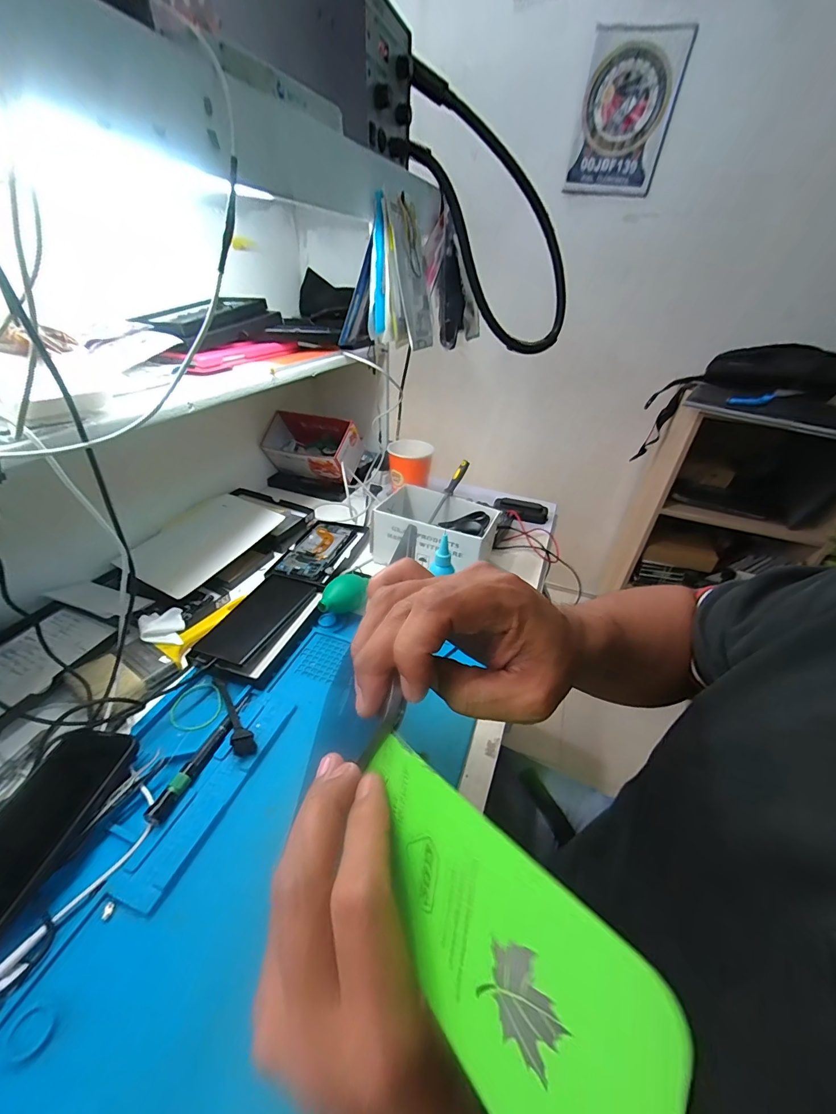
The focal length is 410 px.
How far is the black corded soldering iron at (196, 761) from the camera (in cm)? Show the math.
Edges: (248, 697), (149, 823)
Physical span across the line of sight ≈ 15.1 cm
Apparent span = √((248 - 149)² + (823 - 697)²) = 160 px
Distance = focal length × physical span / apparent span = 410 × 15.1 / 160 = 38.7 cm
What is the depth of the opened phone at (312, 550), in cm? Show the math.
Edges: (269, 572), (356, 532)
Physical span across the line of sight ≈ 15.7 cm
Apparent span = √((356 - 269)² + (572 - 532)²) = 96 px
Distance = focal length × physical span / apparent span = 410 × 15.7 / 96 = 67.1 cm
